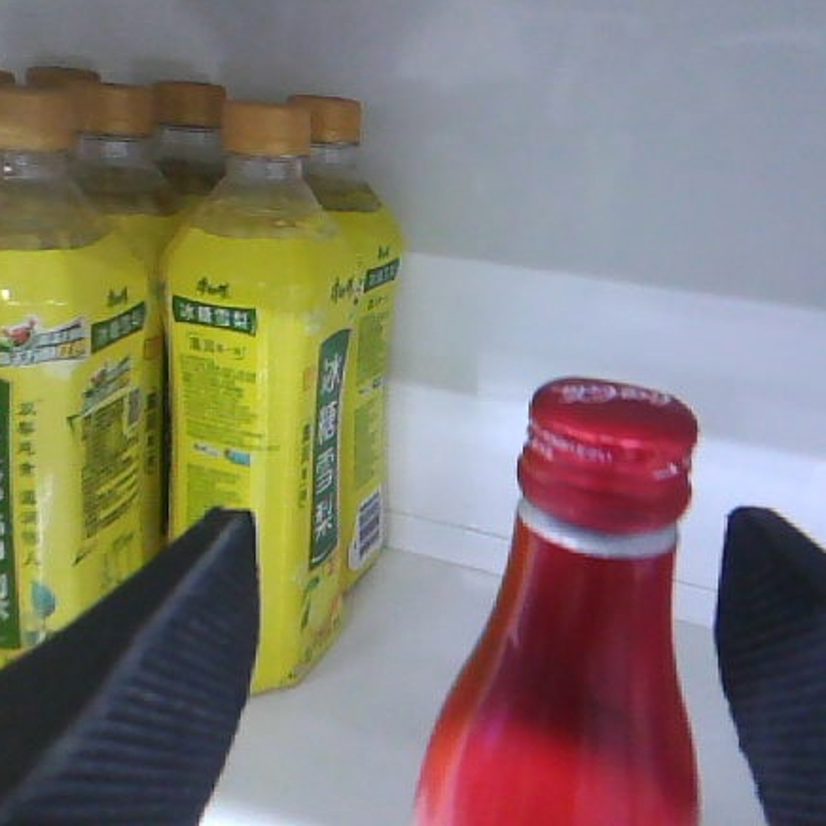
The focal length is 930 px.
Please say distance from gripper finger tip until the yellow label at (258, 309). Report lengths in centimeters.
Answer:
20.6 cm.
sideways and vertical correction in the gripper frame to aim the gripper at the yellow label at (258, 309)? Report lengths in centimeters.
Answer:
7.4 cm left and 3.0 cm down.
